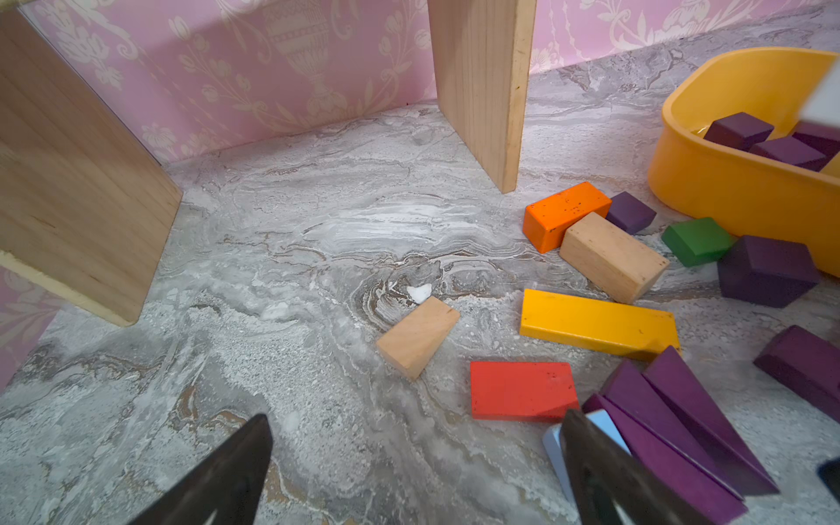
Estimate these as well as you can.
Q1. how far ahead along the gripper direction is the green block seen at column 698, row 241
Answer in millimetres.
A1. 133 mm

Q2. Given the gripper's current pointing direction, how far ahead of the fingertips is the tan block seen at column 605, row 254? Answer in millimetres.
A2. 121 mm

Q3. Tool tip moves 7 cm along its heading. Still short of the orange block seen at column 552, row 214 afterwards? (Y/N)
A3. Y

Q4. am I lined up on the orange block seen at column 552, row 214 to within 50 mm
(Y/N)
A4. N

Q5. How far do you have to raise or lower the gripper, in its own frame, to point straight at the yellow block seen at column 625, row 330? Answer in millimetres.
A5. 35 mm down

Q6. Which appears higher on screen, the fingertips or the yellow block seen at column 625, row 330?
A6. the yellow block seen at column 625, row 330

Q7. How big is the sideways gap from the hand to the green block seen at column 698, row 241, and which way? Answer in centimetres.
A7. 20.5 cm right

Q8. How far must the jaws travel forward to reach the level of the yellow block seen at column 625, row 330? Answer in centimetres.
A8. 8.4 cm

